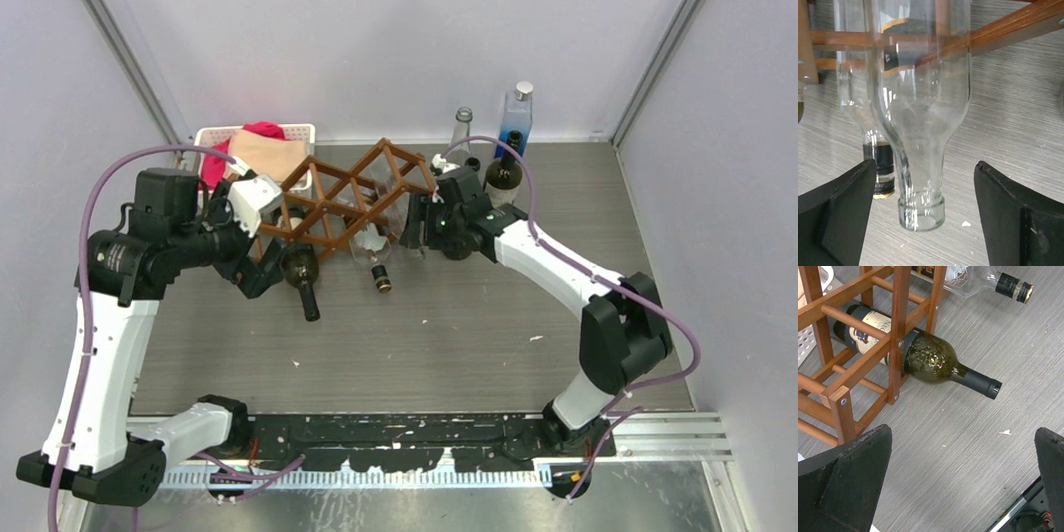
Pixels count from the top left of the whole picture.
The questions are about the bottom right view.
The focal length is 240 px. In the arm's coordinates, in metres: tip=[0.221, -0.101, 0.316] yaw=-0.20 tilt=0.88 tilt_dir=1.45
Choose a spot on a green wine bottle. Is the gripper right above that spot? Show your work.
Green wine bottle: pixel (932, 357)
Where the gripper would land: (982, 410)
Error right in the picture: about -0.065 m
Error up in the picture: about 0.081 m
Picture right, in the arm's axes = (cos(yaw), sin(yaw)) = (cos(-0.20), sin(-0.20)) = (0.980, -0.199)
Picture up, in the arm's axes = (-sin(yaw), cos(yaw)) = (0.199, 0.980)
Move = error right * picture right + error up * picture up = -0.065 * (0.980, -0.199) + 0.081 * (0.199, 0.980) = (-0.048, 0.092) m
Goal = tip + move = (0.221, -0.101) + (-0.048, 0.092) = (0.173, -0.009) m
Distance to move = sqrt((-0.048)^2 + 0.092^2) = 0.104 m
Lined up (within 0.02 m)? 0.104 >= 0.02, so no
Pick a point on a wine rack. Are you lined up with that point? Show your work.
Wine rack: pixel (898, 299)
Where the gripper would land: (982, 410)
Error right in the picture: about -0.080 m
Error up in the picture: about 0.126 m
Picture right, in the arm's axes = (cos(yaw), sin(yaw)) = (cos(-0.20), sin(-0.20)) = (0.980, -0.199)
Picture up, in the arm's axes = (-sin(yaw), cos(yaw)) = (0.199, 0.980)
Move = error right * picture right + error up * picture up = -0.080 * (0.980, -0.199) + 0.126 * (0.199, 0.980) = (-0.053, 0.139) m
Goal = tip + move = (0.221, -0.101) + (-0.053, 0.139) = (0.168, 0.038) m
Distance to move = sqrt((-0.053)^2 + 0.139^2) = 0.149 m
Lined up (within 0.02 m)? 0.149 >= 0.02, so no
